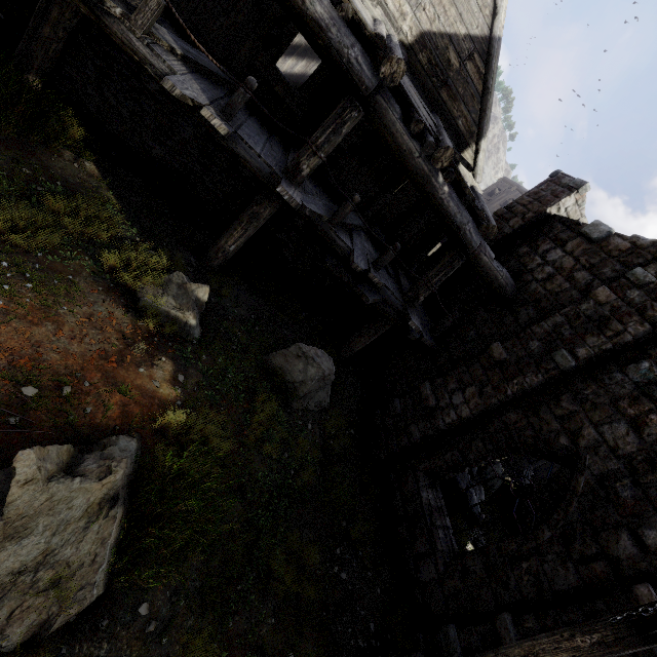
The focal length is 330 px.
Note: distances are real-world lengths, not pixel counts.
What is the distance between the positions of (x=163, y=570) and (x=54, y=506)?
117 cm

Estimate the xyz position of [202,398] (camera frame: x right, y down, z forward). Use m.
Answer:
(-1.89, 1.06, 4.93)

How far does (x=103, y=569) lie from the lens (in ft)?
9.91

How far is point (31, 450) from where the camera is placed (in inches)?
101

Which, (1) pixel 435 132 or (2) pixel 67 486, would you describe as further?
(1) pixel 435 132

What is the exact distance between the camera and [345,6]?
201 inches

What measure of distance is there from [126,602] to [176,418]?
1.90 metres

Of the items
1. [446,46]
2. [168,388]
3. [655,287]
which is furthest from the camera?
[446,46]

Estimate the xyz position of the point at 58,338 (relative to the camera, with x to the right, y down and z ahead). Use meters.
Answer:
(-3.23, 0.12, 3.92)

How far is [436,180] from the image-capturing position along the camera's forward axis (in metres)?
6.77

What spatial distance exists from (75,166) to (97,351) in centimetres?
439

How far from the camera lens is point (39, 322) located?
12.9ft

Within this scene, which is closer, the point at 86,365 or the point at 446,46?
the point at 86,365

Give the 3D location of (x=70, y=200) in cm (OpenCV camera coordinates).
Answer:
(-426, -211, 543)

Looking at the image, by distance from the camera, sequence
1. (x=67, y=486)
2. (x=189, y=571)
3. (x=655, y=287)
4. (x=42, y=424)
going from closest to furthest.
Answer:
(x=67, y=486)
(x=42, y=424)
(x=189, y=571)
(x=655, y=287)

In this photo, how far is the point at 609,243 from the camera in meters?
7.86

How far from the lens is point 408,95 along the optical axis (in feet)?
19.8

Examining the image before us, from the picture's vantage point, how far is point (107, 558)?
3066 millimetres

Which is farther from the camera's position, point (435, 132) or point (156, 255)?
point (435, 132)

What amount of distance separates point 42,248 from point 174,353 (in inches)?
89.5

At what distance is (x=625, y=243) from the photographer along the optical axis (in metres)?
7.60

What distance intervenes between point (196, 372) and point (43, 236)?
9.28ft

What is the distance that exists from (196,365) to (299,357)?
7.02 feet
